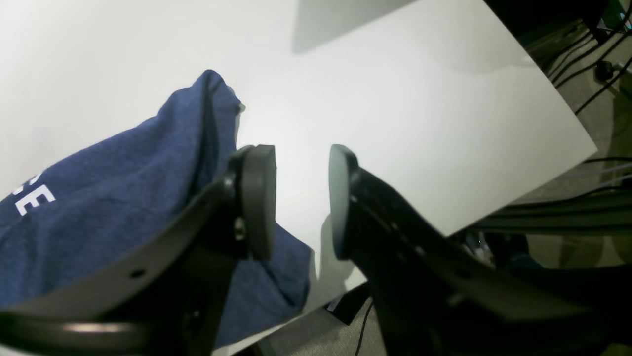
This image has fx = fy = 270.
**Question:** If you measured from the camera, would point <246, 106> or point <142, 198> be closer?
**Answer:** Point <142, 198>.

**Question:** what is distance of the t-shirt at <109, 198> to the camera
**Answer:** Roughly 19.1 centimetres.

**Question:** In this picture, how far from the camera is point <382, 125>?
**Answer:** Roughly 22.1 centimetres.

**Question:** Next, the distance between the t-shirt at <109, 198> and point <142, 198>.
**Answer:** Roughly 2.2 centimetres.

**Question:** Compute the depth of point <530, 134> in camera coordinates.
**Answer:** Roughly 21.5 centimetres.

